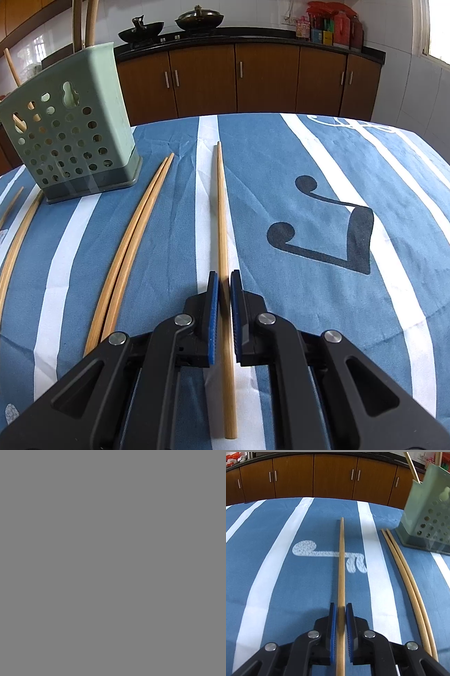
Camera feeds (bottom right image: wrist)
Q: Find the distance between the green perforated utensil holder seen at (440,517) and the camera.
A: roughly 15.7 centimeters
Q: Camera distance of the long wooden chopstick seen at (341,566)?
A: roughly 15.5 centimeters
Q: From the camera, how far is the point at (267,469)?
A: roughly 90.6 centimeters
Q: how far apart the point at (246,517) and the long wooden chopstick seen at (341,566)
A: roughly 23.5 centimeters
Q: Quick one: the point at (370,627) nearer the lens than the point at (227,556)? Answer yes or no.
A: yes
